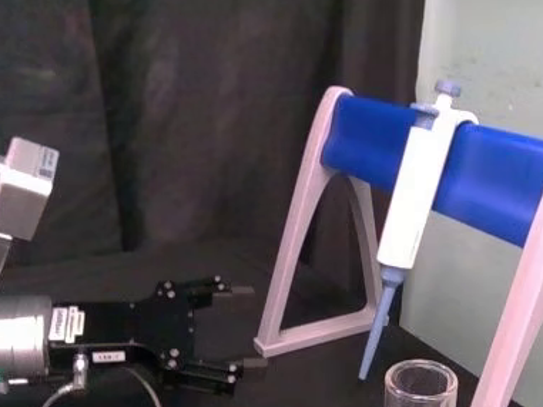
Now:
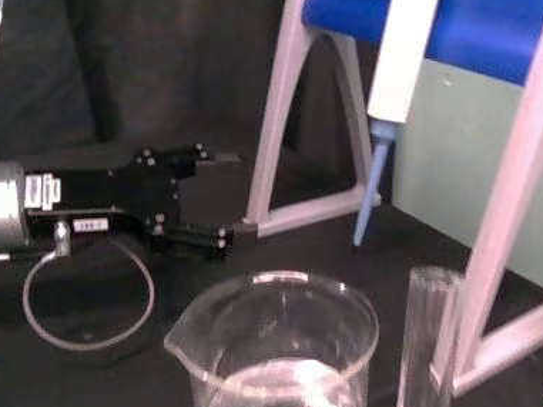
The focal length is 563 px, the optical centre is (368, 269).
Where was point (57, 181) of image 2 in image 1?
[82, 314]
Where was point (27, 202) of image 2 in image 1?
[52, 335]
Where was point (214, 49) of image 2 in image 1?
[239, 168]
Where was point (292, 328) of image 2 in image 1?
out of view
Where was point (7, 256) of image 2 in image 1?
[26, 381]
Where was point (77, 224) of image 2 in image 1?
[96, 355]
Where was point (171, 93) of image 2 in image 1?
[196, 207]
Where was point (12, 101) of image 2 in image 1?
[47, 214]
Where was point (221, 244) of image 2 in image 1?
[231, 379]
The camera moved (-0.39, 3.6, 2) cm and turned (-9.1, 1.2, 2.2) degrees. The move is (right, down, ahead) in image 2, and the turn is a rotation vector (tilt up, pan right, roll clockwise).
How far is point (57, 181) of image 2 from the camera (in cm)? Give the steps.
Same point in image 1: (82, 314)
Lens distortion: small
With the camera's turn undone = (82, 314) rotated by (9.1, -1.2, -2.2) degrees = (68, 236)
Shift in y = 236 - 181 = 55 px
Pixels from centre = 236 - 269 = -33 px
Depth = (focal length * move down - pixels from centre * move ahead) / shift = (563 * 3.6 - (-33) * 2) / 55 = (2026.8 - (-66)) / 55 = 2092.8 / 55 = 38.1 cm
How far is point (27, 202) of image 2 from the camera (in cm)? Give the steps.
Same point in image 1: (52, 335)
Lens distortion: small
With the camera's turn undone = (52, 335) rotated by (9.1, -1.2, -2.2) degrees = (40, 258)
Shift in y = 258 - 202 = 56 px
Pixels from centre = 258 - 269 = -11 px
Depth = (focal length * move down - pixels from centre * move ahead) / shift = (563 * 3.6 - (-11) * 2) / 56 = (2026.8 - (-22)) / 56 = 2048.8 / 56 = 36.6 cm
